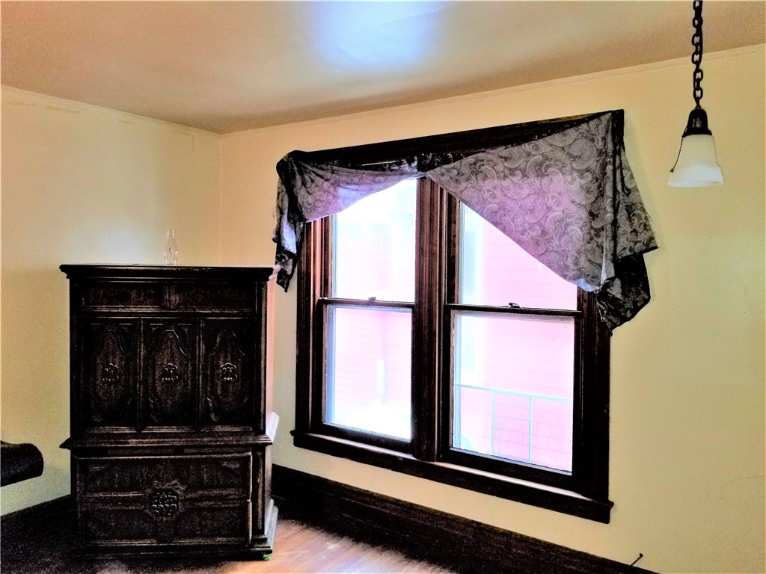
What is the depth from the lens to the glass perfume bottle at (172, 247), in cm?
311.3
